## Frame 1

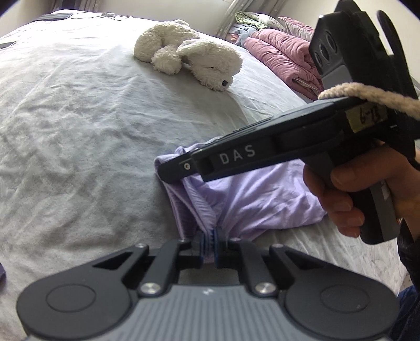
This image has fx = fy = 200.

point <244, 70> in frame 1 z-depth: 27.1 inches
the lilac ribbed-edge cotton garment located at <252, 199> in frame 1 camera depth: 8.3 inches
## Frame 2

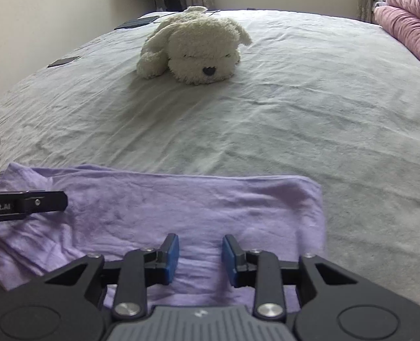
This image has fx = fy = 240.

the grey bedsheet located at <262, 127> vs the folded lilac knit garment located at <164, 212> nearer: the folded lilac knit garment
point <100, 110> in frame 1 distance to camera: 8.7 inches
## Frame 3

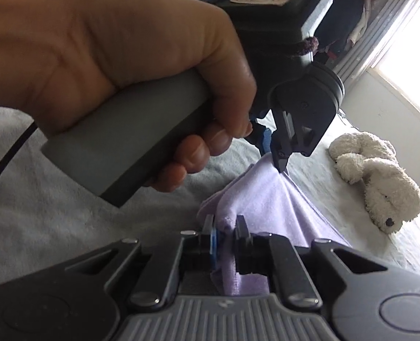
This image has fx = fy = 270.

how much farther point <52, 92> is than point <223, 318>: 0.9 inches
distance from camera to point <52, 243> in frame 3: 4.5 inches
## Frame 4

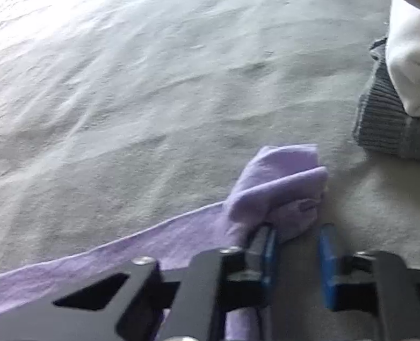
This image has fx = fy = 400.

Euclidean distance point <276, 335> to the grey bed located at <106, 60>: 11.9 inches
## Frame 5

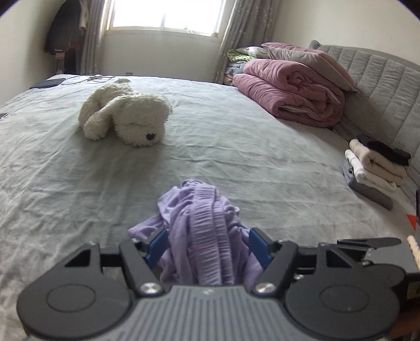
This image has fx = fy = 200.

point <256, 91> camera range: 38.8 inches
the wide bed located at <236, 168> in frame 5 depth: 16.1 inches
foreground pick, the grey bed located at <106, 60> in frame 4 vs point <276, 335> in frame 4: point <276, 335> in frame 4
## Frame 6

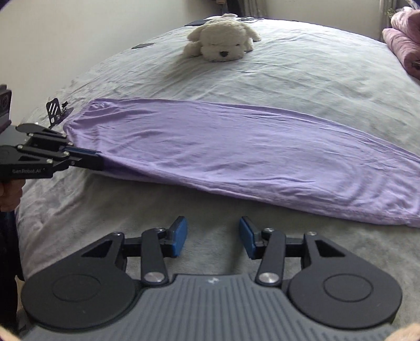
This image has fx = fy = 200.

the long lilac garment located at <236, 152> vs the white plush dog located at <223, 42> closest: the long lilac garment
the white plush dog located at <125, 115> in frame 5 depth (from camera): 14.4 inches
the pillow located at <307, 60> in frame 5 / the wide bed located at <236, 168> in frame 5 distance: 33.4 inches
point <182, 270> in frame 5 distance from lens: 6.7 inches
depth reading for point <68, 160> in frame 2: 10.9 inches
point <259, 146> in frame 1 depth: 3.6 inches
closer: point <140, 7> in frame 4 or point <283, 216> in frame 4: point <283, 216> in frame 4
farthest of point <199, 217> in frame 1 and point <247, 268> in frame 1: point <199, 217> in frame 1
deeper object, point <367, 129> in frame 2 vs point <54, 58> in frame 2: point <54, 58> in frame 2
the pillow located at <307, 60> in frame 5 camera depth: 30.4 inches
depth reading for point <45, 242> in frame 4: 8.1 inches
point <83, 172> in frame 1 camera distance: 6.3 inches
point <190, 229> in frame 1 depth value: 6.2 inches
